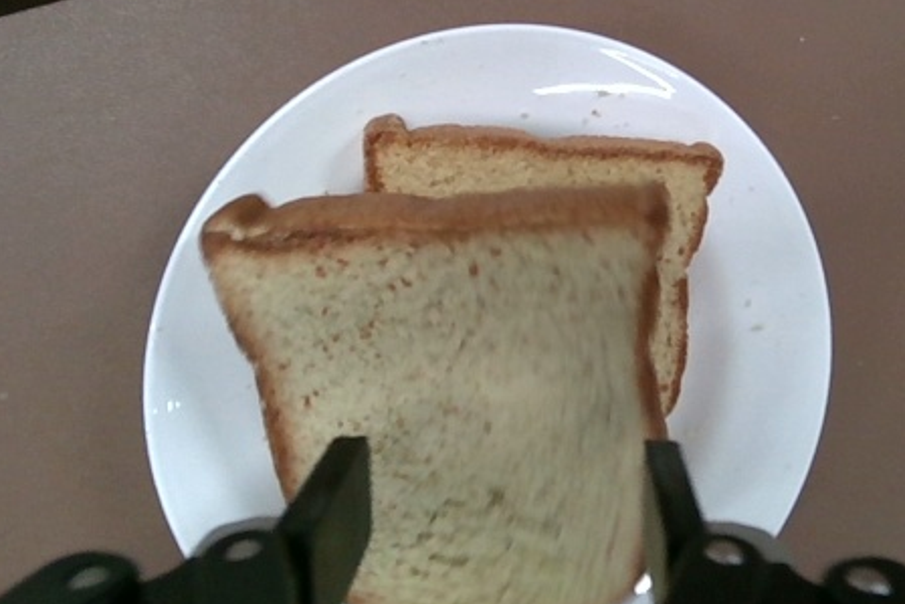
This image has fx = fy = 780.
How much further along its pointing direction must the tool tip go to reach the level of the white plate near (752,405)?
12 cm
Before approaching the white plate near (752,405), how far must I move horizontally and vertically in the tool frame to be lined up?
8 cm to the right, 3 cm down
